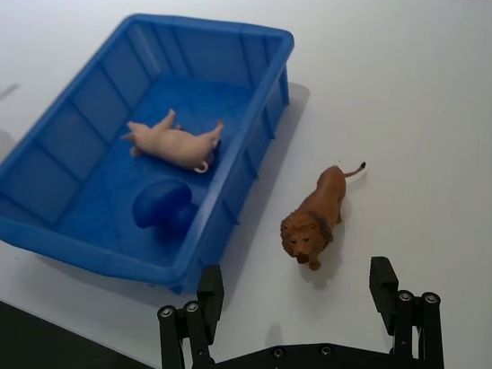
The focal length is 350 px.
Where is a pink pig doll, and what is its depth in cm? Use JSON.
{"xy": [175, 144], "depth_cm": 30.8}
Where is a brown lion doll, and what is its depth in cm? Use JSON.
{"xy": [315, 215], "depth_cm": 23.2}
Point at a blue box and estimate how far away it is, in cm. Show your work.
Pixel: (255, 39)
Edge pixels: (55, 99), (254, 181)
Size in pixels = √((254 - 55)² + (181 - 99)²) = 215 px
Physical size ≈ 18.2 cm
Distance = focal length × physical size / size in pixels = 350 × 18.2 / 215 = 29.6 cm
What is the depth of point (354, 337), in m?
0.248
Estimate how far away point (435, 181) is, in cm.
30.4
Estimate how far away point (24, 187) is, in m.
0.277
